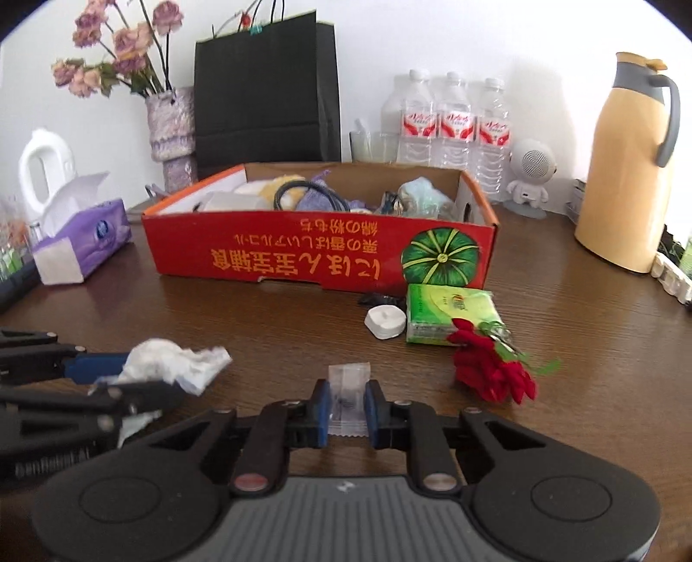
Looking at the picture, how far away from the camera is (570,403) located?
162 millimetres

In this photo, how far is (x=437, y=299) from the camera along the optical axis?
0.219m

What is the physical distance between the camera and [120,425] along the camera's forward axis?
0.328 ft

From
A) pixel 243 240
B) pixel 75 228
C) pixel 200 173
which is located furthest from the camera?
pixel 200 173

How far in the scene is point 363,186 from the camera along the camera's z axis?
1.375 feet

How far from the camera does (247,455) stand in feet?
0.210

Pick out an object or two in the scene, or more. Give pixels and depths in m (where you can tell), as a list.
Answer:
- red box (320, 250): 0.246 m
- clear little packet (348, 400)
- green tissue pack (450, 313)
- dark brown wood-grain table (259, 320): 0.239 m
- white cap (385, 322): 0.219 m

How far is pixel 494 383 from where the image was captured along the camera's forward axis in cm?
14.5

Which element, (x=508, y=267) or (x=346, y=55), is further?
(x=346, y=55)

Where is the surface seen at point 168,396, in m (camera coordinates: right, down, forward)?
(-0.090, 0.043, 0.141)

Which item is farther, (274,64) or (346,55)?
(346,55)

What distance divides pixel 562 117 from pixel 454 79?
0.209m

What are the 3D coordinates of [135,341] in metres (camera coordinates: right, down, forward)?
(-0.171, 0.025, 0.218)

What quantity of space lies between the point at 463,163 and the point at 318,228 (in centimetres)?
36.6

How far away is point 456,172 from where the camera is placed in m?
0.380

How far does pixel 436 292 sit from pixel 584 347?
13.2 centimetres

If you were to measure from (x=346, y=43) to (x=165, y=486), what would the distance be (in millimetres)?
634

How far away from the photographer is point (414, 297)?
221 mm
